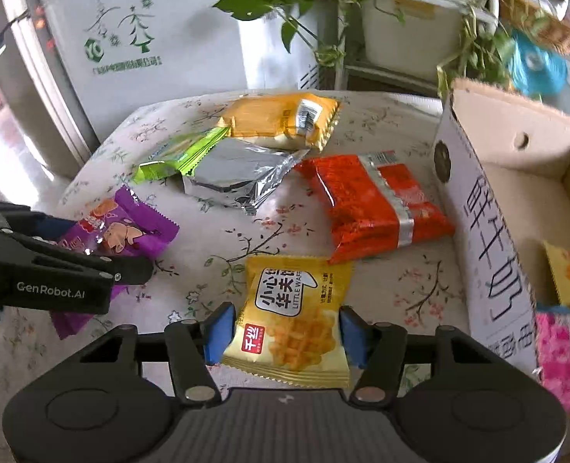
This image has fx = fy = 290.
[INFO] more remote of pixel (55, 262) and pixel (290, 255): pixel (290, 255)
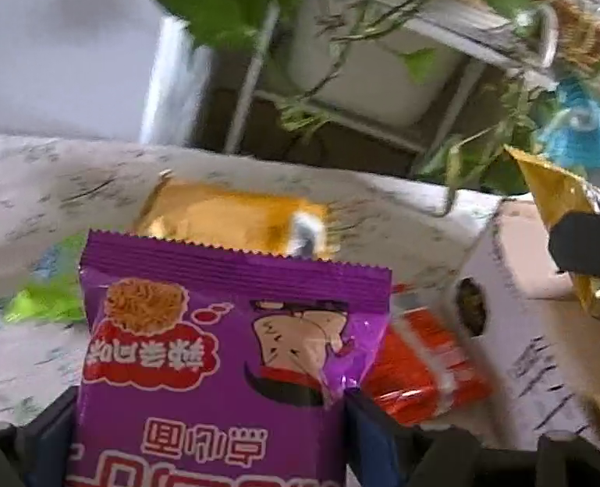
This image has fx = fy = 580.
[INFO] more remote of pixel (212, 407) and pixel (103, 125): pixel (103, 125)
